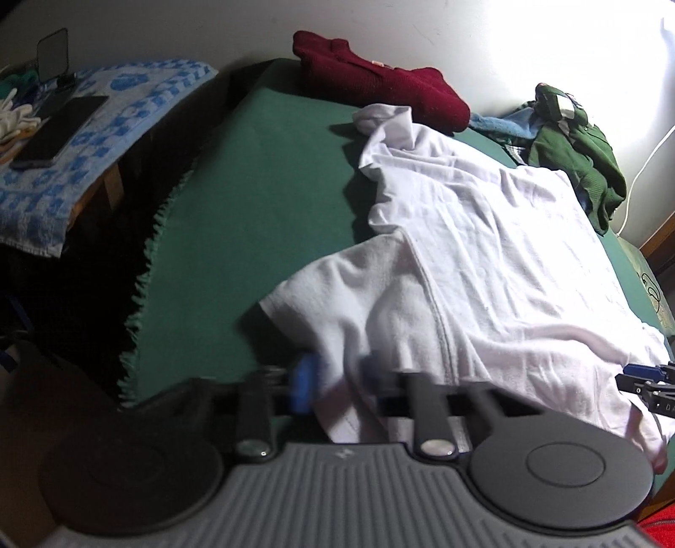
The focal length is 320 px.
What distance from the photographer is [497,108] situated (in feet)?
1.992

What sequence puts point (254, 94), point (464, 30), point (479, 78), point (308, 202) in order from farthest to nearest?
point (479, 78) > point (464, 30) > point (254, 94) > point (308, 202)

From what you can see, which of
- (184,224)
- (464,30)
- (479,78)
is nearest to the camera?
(184,224)

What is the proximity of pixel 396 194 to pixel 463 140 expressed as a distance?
0.311 m

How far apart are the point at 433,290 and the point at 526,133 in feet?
1.803

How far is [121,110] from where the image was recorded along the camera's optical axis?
28.3cm

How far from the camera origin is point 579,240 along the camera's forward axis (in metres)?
0.377

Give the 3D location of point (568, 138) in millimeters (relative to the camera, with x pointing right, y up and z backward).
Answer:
(452, 296, -479)

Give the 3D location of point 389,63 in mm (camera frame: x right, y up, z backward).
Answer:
(84, 447, -527)

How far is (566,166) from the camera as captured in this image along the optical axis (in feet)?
1.516

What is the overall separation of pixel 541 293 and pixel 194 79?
58.7 cm

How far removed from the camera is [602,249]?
38.8 cm

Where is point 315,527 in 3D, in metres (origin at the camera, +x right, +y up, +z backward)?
(-0.005, -0.040, -0.040)

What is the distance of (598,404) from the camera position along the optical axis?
0.196 m

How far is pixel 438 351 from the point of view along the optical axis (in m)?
0.161

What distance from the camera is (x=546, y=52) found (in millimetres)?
470

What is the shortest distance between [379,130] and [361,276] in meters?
0.209

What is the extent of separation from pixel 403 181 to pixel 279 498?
0.934 ft

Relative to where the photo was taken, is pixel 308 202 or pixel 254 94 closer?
pixel 308 202

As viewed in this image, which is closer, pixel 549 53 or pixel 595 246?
pixel 595 246

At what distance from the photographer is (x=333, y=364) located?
0.152m

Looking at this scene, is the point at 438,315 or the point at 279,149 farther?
the point at 279,149

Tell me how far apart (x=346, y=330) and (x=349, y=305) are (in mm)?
14
